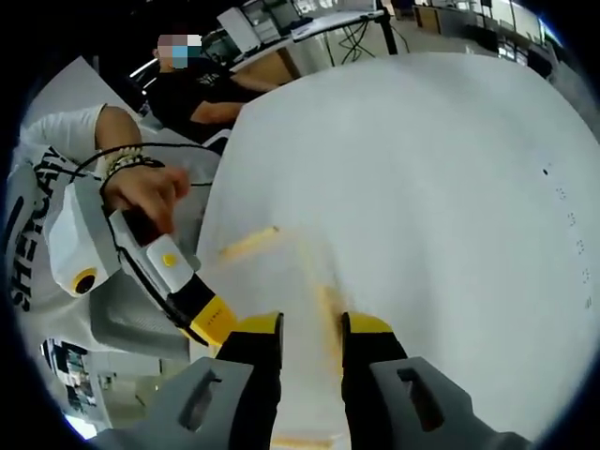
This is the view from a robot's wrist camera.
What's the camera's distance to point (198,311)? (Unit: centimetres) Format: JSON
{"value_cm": 9.5}
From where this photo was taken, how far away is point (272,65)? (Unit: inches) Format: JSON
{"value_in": 52.5}
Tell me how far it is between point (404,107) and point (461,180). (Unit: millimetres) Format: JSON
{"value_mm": 169}
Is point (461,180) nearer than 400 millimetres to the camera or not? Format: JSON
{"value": true}
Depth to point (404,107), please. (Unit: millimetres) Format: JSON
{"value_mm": 258}
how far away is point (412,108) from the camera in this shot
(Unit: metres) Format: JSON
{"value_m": 0.251}
